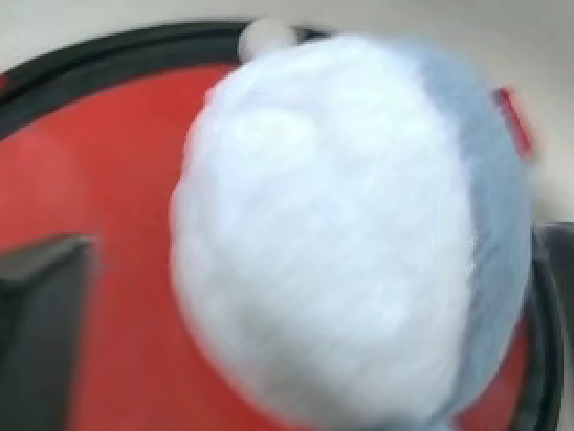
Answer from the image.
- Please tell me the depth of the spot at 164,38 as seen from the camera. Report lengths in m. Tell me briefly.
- 0.235 meters or so.
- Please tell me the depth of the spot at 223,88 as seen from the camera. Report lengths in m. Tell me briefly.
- 0.151 meters or so.
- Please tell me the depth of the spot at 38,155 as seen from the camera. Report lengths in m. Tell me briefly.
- 0.214 meters or so.
